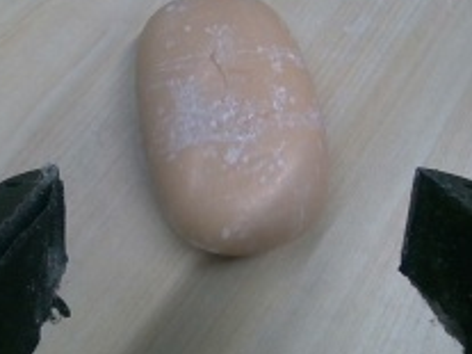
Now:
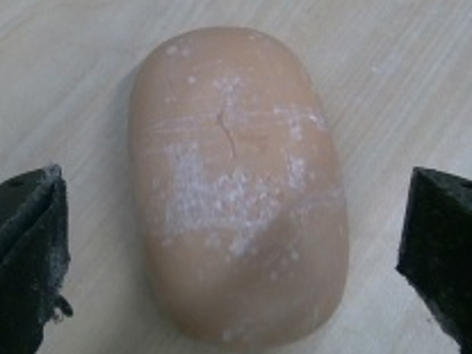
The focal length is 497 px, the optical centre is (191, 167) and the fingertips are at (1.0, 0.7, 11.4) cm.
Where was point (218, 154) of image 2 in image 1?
[212, 84]
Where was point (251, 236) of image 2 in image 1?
[243, 147]
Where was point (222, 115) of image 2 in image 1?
[214, 54]
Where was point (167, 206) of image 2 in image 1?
[171, 128]
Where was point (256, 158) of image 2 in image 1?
[244, 87]
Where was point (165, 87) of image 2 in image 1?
[166, 35]
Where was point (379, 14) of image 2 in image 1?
out of view
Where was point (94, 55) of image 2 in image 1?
[105, 25]
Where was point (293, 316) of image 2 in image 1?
[282, 214]
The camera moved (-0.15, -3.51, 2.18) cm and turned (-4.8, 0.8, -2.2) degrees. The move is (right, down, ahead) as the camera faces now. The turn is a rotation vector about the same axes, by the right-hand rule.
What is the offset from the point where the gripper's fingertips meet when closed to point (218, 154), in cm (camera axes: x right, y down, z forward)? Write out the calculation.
Match in image 1: (212, 84)
Lens distortion: small
Without the rotation = (212, 84) rotated by (4.8, -0.8, 2.2) degrees = (209, 41)
Shift in y = 41 − 154 = -113 px
Pixels from centre = 41 − 167 = -126 px
Depth = (focal length × move down − pixels from centre × move ahead) ÷ shift = (497 × (-3.51) − (-126) × 2.18) ÷ (-113) = (-1744.47 − (-274.68)) ÷ (-113) = -1469.79 ÷ (-113) = 13.0 cm
Right of the camera = (x − centre x) × depth ÷ focal length = (218 − 191) × 13.0 ÷ 497 = 0.7 cm
Down from the camera = (y − centre y) × depth ÷ focal length = (154 − 167) × 13.0 ÷ 497 = -0.3 cm
From the fingertips = (right, down, depth) − fingertips = (0.7, -0.3, 13.0) − (1.0, 0.7, 11.4) = (-0.3, -1.0, 1.6) cm
Would closing now pinch that exact spot? no
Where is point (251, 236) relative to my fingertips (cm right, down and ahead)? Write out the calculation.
Match in image 1: (243, 147)
Lens distortion: small
Without the rotation = (243, 147) rotated by (4.8, -0.8, 2.2) degrees = (238, 107)
Shift in y = 107 − 236 = -129 px
Pixels from centre = 107 − 167 = -60 px
Depth = (focal length × move down − pixels from centre × move ahead) ÷ shift = (497 × (-3.51) − (-60) × 2.18) ÷ (-129) = (-1744.47 − (-130.8)) ÷ (-129) = -1613.67 ÷ (-129) = 12.5 cm
Right of the camera = (x − centre x) × depth ÷ focal length = (251 − 191) × 12.5 ÷ 497 = 1.5 cm
Down from the camera = (y − centre y) × depth ÷ focal length = (236 − 167) × 12.5 ÷ 497 = 1.7 cm
From the fingertips = (right, down, depth) − fingertips = (1.5, 1.7, 12.5) − (1.0, 0.7, 11.4) = (0.5, 1.0, 1.1) cm
Would closing now pinch that exact spot? maybe
